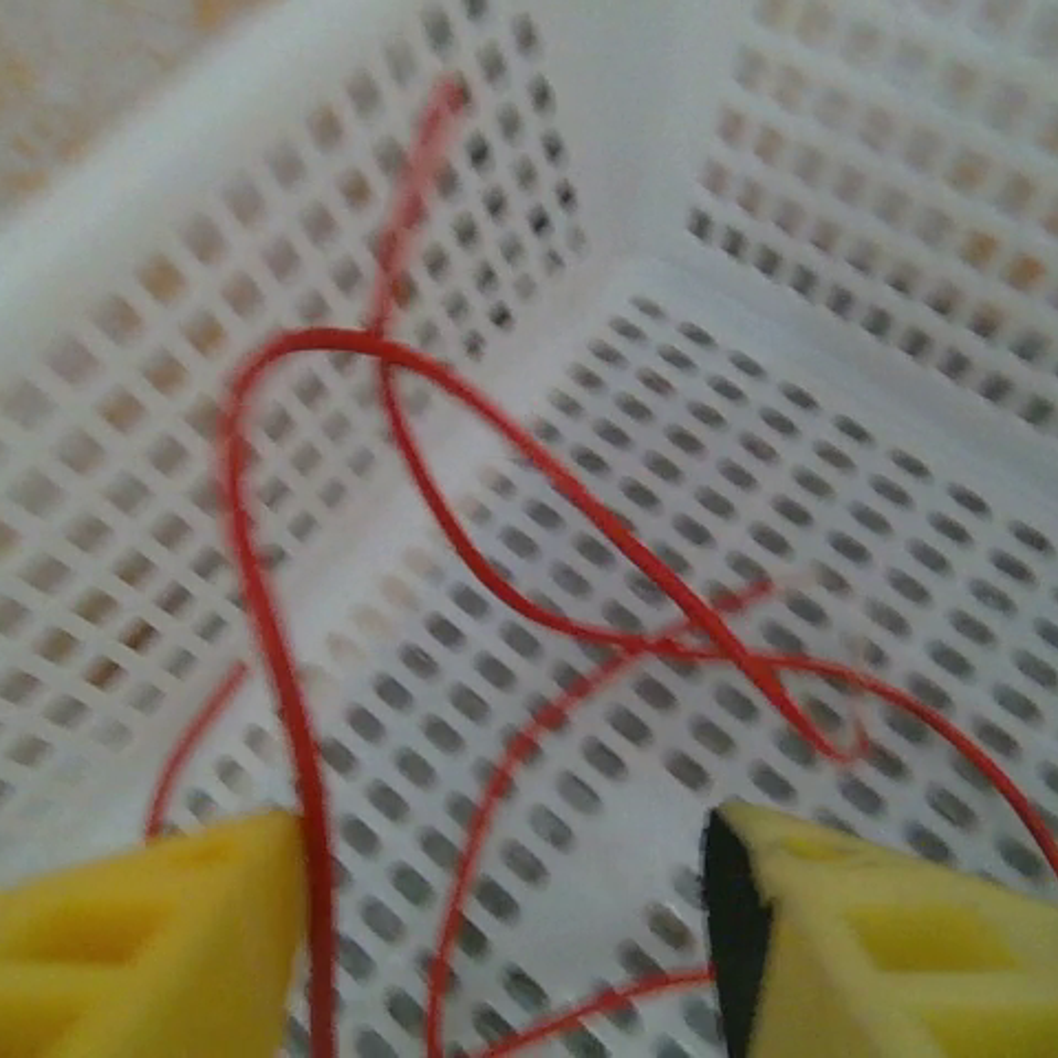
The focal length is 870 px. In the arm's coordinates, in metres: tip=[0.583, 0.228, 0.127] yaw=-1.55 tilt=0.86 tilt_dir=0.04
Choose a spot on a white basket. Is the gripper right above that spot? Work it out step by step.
White basket: at (838, 276)
Where the gripper would land: (517, 881)
Error right in the picture ≈ 0.082 m
Error up in the picture ≈ 0.138 m
Picture right, in the arm's axes = (cos(yaw), sin(yaw)) = (cos(-1.55), sin(-1.55)) = (0.021, -1.000)
Picture up, in the arm's axes = (-sin(yaw), cos(yaw)) = (1.000, 0.021)
Move = error right * picture right + error up * picture up = 0.082 * (0.021, -1.000) + 0.138 * (1.000, 0.021) = (0.140, -0.079) m
Target = tip + move = (0.583, 0.228) + (0.140, -0.079) = (0.723, 0.149) m
Length of the move = sqrt(0.140^2 + (-0.079)^2) = 0.161 m
Lined up (within 0.02 m)? 0.161 >= 0.02, so no
